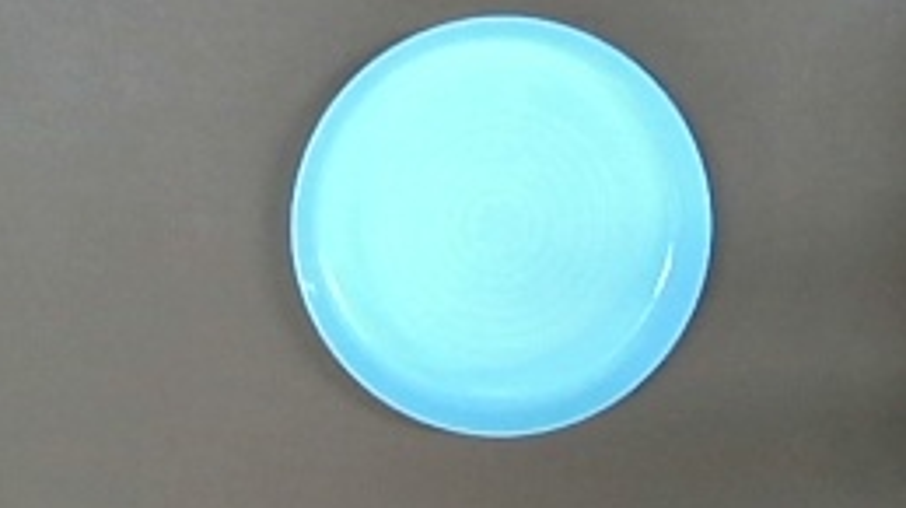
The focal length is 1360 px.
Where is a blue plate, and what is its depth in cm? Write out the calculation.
Pixel: (498, 222)
Edge pixels: (292, 225), (715, 225)
Apparent size = 715 - 292 = 423 px
Actual size ≈ 18.8 cm
Distance from the camera = focal length × actual size / apparent size = 1360 × 18.8 / 423 = 60.4 cm
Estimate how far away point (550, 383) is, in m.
0.617
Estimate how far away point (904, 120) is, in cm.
62.2
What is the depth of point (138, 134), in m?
0.613
